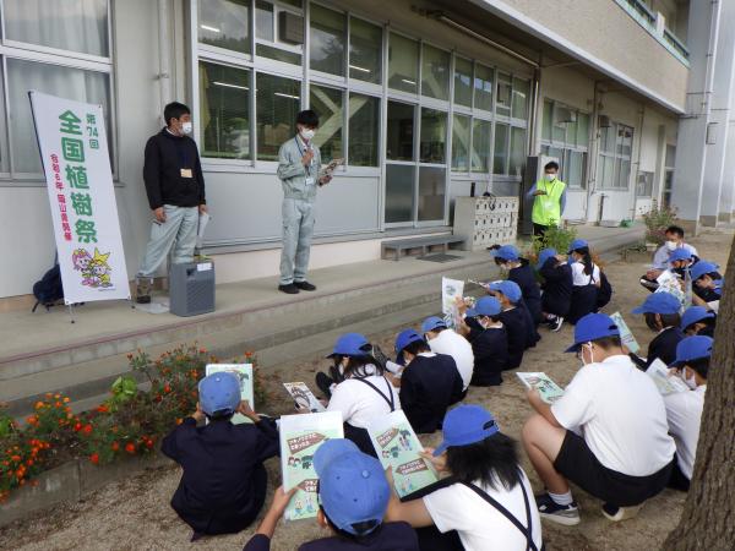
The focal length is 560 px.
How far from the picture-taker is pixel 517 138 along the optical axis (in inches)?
470

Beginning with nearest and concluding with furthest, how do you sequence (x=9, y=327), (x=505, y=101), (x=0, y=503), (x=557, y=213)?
(x=0, y=503) → (x=9, y=327) → (x=557, y=213) → (x=505, y=101)

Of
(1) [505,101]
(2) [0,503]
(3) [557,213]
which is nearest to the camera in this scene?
(2) [0,503]

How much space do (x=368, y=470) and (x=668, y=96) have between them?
1611 cm

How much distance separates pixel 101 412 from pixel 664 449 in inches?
111

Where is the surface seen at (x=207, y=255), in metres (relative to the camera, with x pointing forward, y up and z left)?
(5.95, 0.21, 1.70)

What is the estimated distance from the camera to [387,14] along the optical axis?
313 inches

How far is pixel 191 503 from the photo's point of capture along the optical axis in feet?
8.20

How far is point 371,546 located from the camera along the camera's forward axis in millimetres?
1679

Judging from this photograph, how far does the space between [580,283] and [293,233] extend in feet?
10.5

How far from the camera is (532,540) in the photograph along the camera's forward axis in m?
1.93

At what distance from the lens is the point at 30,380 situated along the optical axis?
11.7ft

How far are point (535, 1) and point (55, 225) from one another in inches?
279

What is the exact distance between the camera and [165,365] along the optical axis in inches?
131

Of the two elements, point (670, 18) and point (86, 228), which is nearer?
point (86, 228)

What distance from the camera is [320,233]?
24.3ft

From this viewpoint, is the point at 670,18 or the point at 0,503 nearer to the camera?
the point at 0,503

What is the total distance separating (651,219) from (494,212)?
16.8ft

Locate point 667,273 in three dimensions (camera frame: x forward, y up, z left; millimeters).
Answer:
(5602, 18, -2992)

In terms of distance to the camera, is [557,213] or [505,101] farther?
[505,101]

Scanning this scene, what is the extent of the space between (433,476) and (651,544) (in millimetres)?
1096

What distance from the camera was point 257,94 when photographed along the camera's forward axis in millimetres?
6391

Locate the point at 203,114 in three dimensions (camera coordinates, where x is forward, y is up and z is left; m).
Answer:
(5.89, 1.69, 1.72)
